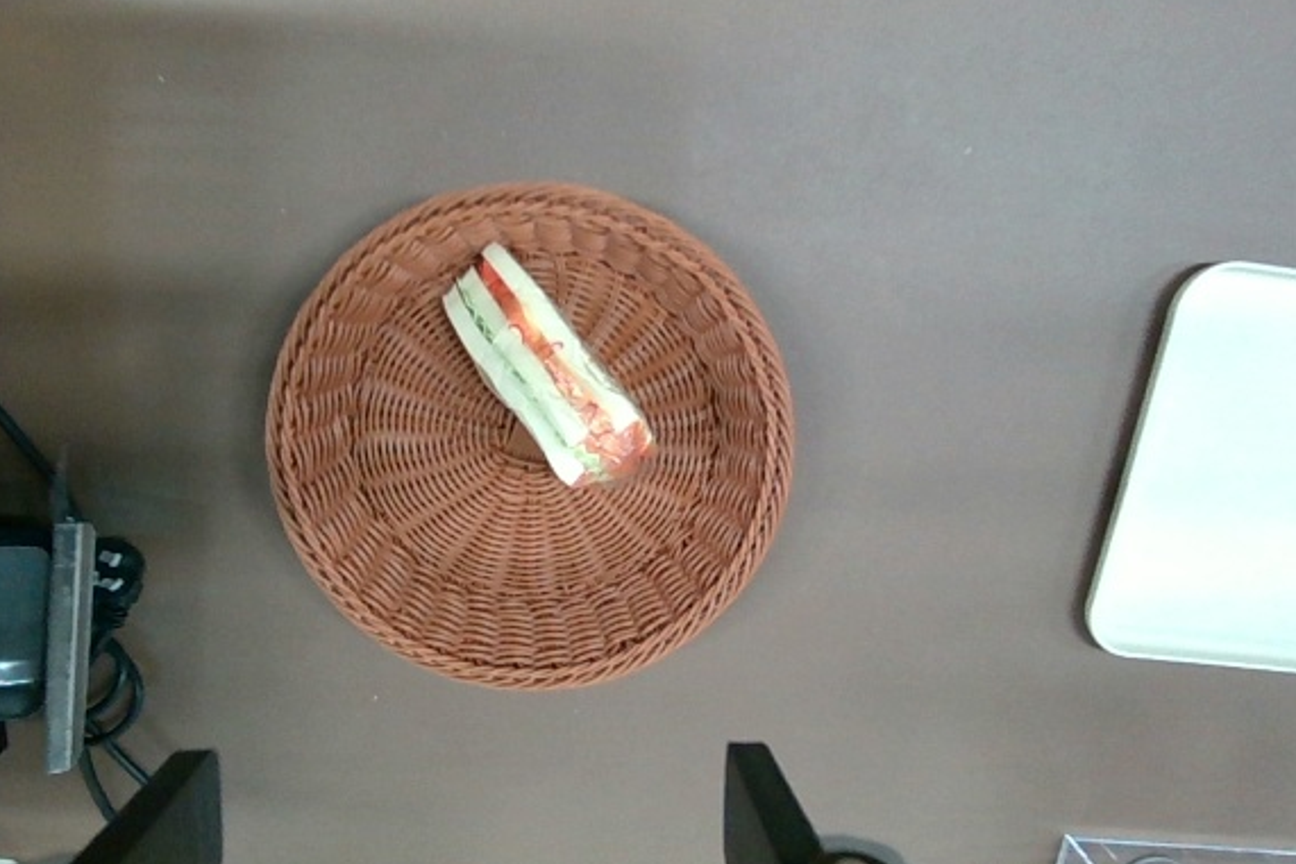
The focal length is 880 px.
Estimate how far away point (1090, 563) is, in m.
0.587
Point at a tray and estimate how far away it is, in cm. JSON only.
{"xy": [1229, 479], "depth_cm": 57.3}
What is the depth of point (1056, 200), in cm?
52.9
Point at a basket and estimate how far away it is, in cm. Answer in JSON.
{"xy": [411, 570], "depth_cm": 54.5}
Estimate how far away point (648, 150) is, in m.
0.513
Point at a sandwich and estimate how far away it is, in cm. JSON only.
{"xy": [548, 361], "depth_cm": 44.2}
